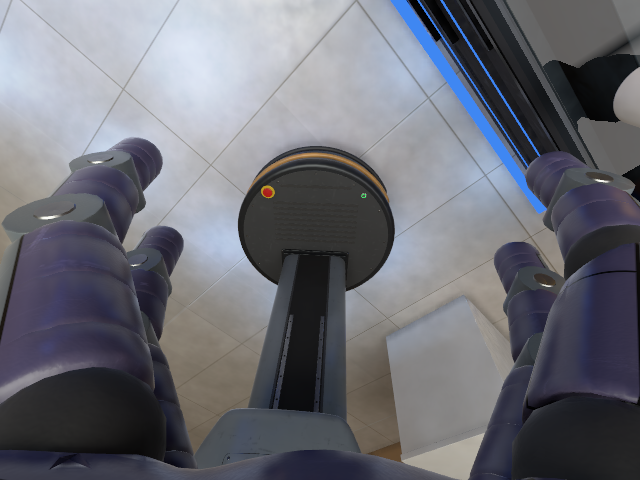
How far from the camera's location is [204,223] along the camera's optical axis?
1526 mm

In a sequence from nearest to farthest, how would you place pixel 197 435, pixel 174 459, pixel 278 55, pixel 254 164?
1. pixel 174 459
2. pixel 278 55
3. pixel 254 164
4. pixel 197 435

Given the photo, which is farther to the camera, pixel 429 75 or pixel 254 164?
pixel 254 164

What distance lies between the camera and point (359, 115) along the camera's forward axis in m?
1.22

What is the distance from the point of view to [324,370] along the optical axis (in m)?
0.83

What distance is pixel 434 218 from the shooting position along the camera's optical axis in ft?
4.73

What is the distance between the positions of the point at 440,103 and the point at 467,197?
0.41 m

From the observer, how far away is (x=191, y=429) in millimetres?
2606

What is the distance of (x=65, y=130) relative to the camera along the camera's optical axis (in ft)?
4.33

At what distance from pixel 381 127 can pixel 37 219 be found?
1.27m

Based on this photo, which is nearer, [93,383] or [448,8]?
[93,383]

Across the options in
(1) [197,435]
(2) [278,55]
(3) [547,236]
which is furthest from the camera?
(1) [197,435]

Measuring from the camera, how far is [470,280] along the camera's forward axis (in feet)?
5.31

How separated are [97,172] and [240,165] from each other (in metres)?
1.31

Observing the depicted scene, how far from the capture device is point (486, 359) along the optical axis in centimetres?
136.2

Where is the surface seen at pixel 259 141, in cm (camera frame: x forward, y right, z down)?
(129.8, -24.1, -39.3)

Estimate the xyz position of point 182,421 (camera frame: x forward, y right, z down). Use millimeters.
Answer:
(90, -38, 50)

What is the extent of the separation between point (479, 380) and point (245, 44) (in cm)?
155.3

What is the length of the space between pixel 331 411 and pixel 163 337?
161.3cm

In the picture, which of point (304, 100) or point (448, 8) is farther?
point (304, 100)

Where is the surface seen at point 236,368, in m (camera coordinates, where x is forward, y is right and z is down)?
(2.128, -0.546, 0.840)

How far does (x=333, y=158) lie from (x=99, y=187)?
1.08 m

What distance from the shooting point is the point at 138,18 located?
1.09m
